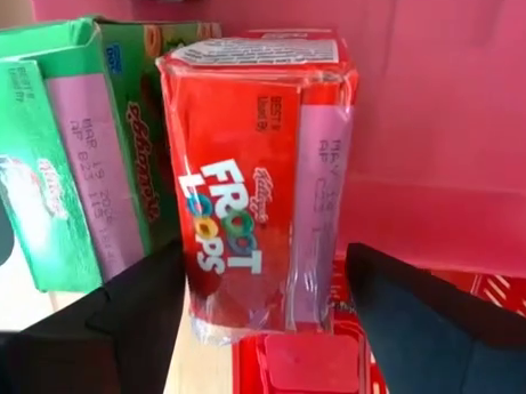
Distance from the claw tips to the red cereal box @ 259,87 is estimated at 2.1 inches.
